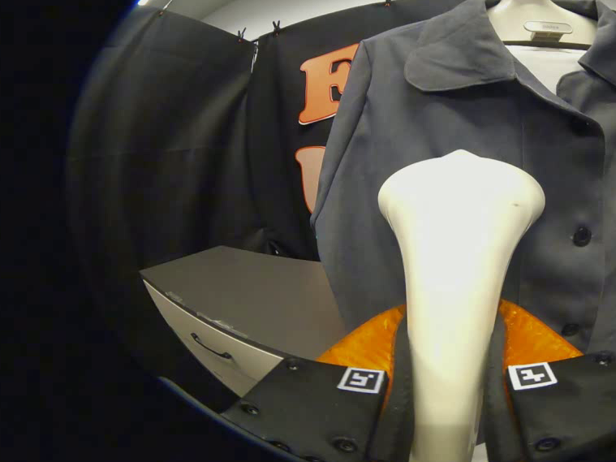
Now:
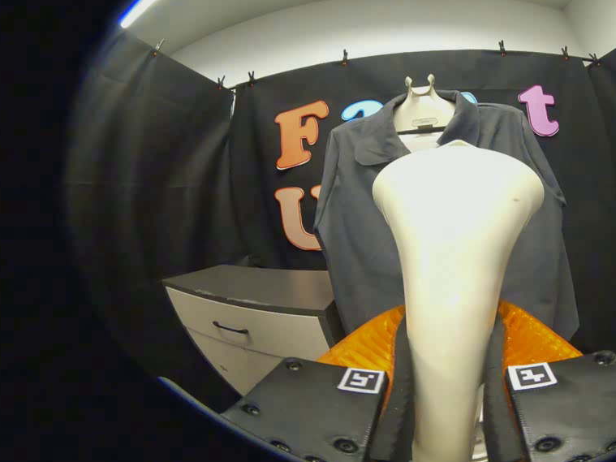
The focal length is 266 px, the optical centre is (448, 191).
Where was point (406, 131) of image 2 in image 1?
[513, 41]
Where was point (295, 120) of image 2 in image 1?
[324, 67]
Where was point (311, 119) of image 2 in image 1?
[344, 65]
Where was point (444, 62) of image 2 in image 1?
hidden
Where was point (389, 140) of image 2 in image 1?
[486, 45]
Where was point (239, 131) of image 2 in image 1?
[259, 86]
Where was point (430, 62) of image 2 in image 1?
hidden
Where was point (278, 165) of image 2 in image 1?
[301, 119]
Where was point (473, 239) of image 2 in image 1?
moved
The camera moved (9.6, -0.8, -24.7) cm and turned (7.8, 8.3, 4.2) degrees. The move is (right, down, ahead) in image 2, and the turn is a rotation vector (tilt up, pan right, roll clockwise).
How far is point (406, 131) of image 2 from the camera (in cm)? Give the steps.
In image 1: (513, 41)
Lens distortion: too large to triangulate
Estimated depth ≈ 48.9 cm
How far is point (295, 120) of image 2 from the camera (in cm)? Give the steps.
In image 1: (324, 67)
Lens distortion: too large to triangulate
Estimated depth ≈ 110.5 cm
